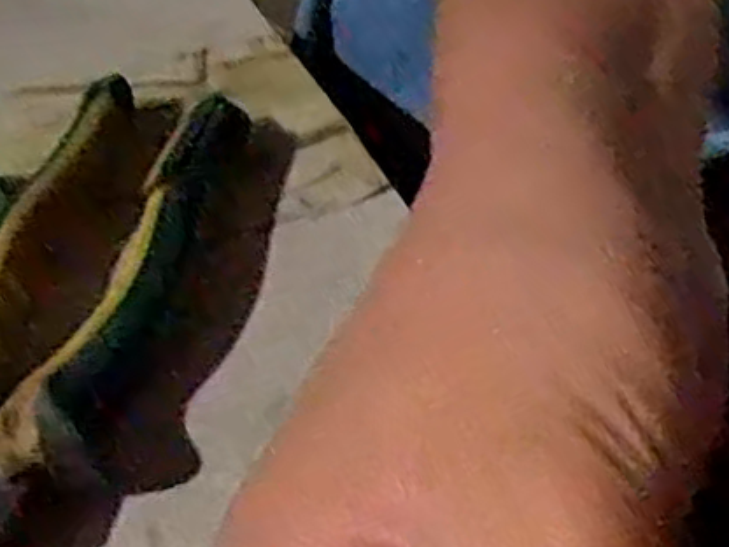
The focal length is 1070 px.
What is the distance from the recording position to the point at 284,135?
1.025 feet

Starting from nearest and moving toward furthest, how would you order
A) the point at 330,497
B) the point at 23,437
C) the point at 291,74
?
the point at 330,497 → the point at 23,437 → the point at 291,74

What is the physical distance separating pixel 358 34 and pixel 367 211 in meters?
0.093

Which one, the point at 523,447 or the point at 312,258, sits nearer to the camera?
the point at 523,447

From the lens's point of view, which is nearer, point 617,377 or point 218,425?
point 617,377

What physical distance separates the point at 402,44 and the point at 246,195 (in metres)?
0.106

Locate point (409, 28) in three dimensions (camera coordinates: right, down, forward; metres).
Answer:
(0.015, -0.083, 0.363)

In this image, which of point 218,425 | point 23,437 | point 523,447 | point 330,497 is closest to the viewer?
point 523,447

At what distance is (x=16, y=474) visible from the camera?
0.220 metres

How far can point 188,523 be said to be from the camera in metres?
0.234

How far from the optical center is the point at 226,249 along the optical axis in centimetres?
27.7

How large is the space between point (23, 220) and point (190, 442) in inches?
2.70

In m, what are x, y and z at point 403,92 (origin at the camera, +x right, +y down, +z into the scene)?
(0.014, -0.064, 0.380)

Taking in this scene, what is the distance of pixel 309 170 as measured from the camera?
0.999 feet

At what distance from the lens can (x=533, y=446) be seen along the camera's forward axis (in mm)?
130

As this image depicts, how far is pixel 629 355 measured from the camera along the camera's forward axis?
13.8 cm

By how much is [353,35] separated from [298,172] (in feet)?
0.274

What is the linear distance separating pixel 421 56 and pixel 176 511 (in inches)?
7.72

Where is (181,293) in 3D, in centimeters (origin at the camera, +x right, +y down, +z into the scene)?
(-4.5, 0.5, 26.2)

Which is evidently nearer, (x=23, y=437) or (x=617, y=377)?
(x=617, y=377)

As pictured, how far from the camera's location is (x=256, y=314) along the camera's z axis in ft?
0.898

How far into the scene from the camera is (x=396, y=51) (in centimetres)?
37.0
